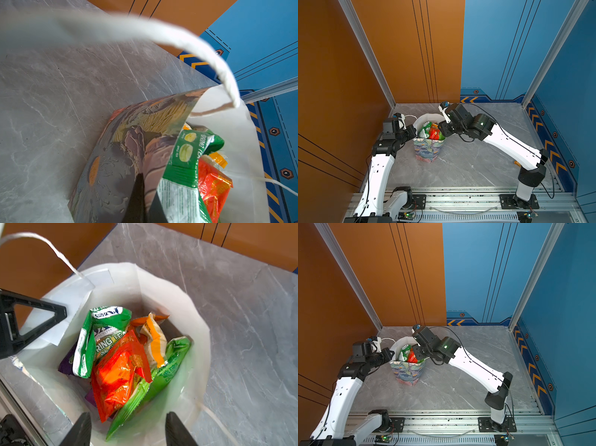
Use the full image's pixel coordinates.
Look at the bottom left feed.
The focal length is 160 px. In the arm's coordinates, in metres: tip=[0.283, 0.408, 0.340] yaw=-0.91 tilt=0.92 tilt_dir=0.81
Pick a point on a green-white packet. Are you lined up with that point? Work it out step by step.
Green-white packet: at (86, 341)
Where the gripper would land if it went straight down: (155, 414)
Offset right in the image ≈ -0.067 m
Offset up in the image ≈ 0.077 m
Image right, in the arm's axes = (cos(yaw), sin(yaw)) = (cos(-0.91), sin(-0.91)) = (0.614, -0.790)
Image up, in the arm's axes = (-sin(yaw), cos(yaw)) = (0.790, 0.614)
Move = offset right · image right + offset up · image up = -0.067 · (0.614, -0.790) + 0.077 · (0.790, 0.614) = (0.020, 0.100) m
Goal = tip + move = (0.283, 0.408) + (0.020, 0.100) = (0.303, 0.508) m
Distance to move = √(0.020² + 0.100²) = 0.102 m
Lined up (within 0.02 m)? 0.102 ≥ 0.02, so no
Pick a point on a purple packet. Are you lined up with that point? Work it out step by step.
Purple packet: at (65, 366)
Where the gripper would land if it went straight down: (155, 414)
Offset right in the image ≈ -0.145 m
Offset up in the image ≈ 0.072 m
Image right, in the arm's axes = (cos(yaw), sin(yaw)) = (cos(-0.91), sin(-0.91)) = (0.614, -0.790)
Image up, in the arm's axes = (-sin(yaw), cos(yaw)) = (0.790, 0.614)
Move = offset right · image right + offset up · image up = -0.145 · (0.614, -0.790) + 0.072 · (0.790, 0.614) = (-0.032, 0.159) m
Goal = tip + move = (0.283, 0.408) + (-0.032, 0.159) = (0.251, 0.567) m
Distance to move = √((-0.032)² + 0.159²) = 0.162 m
Lined up (within 0.02 m)? 0.162 ≥ 0.02, so no
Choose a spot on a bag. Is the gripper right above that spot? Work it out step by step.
Bag: at (202, 337)
Where the gripper would land if it went straight down: (155, 414)
Offset right in the image ≈ 0.068 m
Offset up in the image ≈ 0.075 m
Image right, in the arm's axes = (cos(yaw), sin(yaw)) = (cos(-0.91), sin(-0.91)) = (0.614, -0.790)
Image up, in the arm's axes = (-sin(yaw), cos(yaw)) = (0.790, 0.614)
Move = offset right · image right + offset up · image up = 0.068 · (0.614, -0.790) + 0.075 · (0.790, 0.614) = (0.101, -0.008) m
Goal = tip + move = (0.283, 0.408) + (0.101, -0.008) = (0.384, 0.400) m
Distance to move = √(0.101² + (-0.008)²) = 0.101 m
Lined up (within 0.02 m)? 0.101 ≥ 0.02, so no
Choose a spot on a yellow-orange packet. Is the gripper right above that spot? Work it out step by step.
Yellow-orange packet: at (155, 337)
Where the gripper would land if it went straight down: (155, 414)
Offset right in the image ≈ 0.016 m
Offset up in the image ≈ 0.095 m
Image right, in the arm's axes = (cos(yaw), sin(yaw)) = (cos(-0.91), sin(-0.91)) = (0.614, -0.790)
Image up, in the arm's axes = (-sin(yaw), cos(yaw)) = (0.790, 0.614)
Move = offset right · image right + offset up · image up = 0.016 · (0.614, -0.790) + 0.095 · (0.790, 0.614) = (0.085, 0.046) m
Goal = tip + move = (0.283, 0.408) + (0.085, 0.046) = (0.368, 0.454) m
Distance to move = √(0.085² + 0.046²) = 0.097 m
Lined up (within 0.02 m)? 0.097 ≥ 0.02, so no
